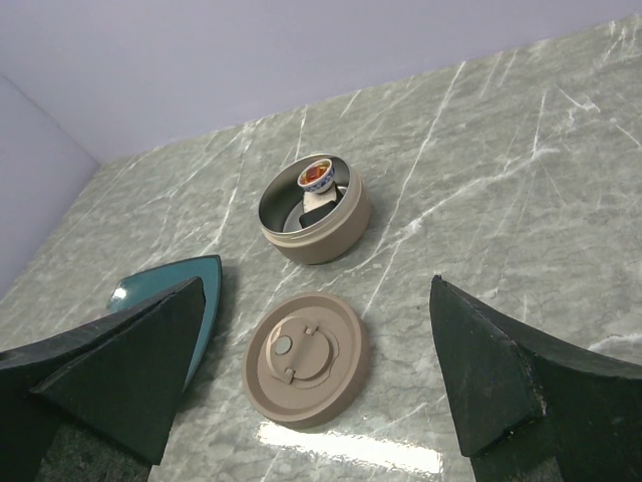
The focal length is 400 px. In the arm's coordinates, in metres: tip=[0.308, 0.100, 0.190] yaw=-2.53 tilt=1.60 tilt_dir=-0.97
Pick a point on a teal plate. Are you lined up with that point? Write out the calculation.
Teal plate: pixel (138, 286)
Going straight down, the gripper lands at: (438, 423)
Error right in the picture: about -0.336 m
Error up in the picture: about 0.195 m
Picture right, in the arm's axes = (cos(yaw), sin(yaw)) = (cos(-2.53), sin(-2.53)) = (-0.819, -0.574)
Picture up, in the arm's axes = (-sin(yaw), cos(yaw)) = (0.574, -0.819)
Move = error right * picture right + error up * picture up = -0.336 * (-0.819, -0.574) + 0.195 * (0.574, -0.819) = (0.387, 0.033) m
Target = tip + move = (0.308, 0.100) + (0.387, 0.033) = (0.695, 0.133) m
Distance to move = sqrt(0.387^2 + 0.033^2) = 0.388 m
Lined up (within 0.02 m)? 0.388 >= 0.02, so no
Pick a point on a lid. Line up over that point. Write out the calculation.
Lid: pixel (306, 367)
Going straight down, the gripper lands at: (438, 423)
Error right in the picture: about -0.096 m
Error up in the picture: about 0.051 m
Picture right, in the arm's axes = (cos(yaw), sin(yaw)) = (cos(-2.53), sin(-2.53)) = (-0.819, -0.574)
Picture up, in the arm's axes = (-sin(yaw), cos(yaw)) = (0.574, -0.819)
Move = error right * picture right + error up * picture up = -0.096 * (-0.819, -0.574) + 0.051 * (0.574, -0.819) = (0.108, 0.013) m
Target = tip + move = (0.308, 0.100) + (0.108, 0.013) = (0.416, 0.113) m
Distance to move = sqrt(0.108^2 + 0.013^2) = 0.109 m
Already lined up (within 0.02 m)? 0.109 >= 0.02, so no
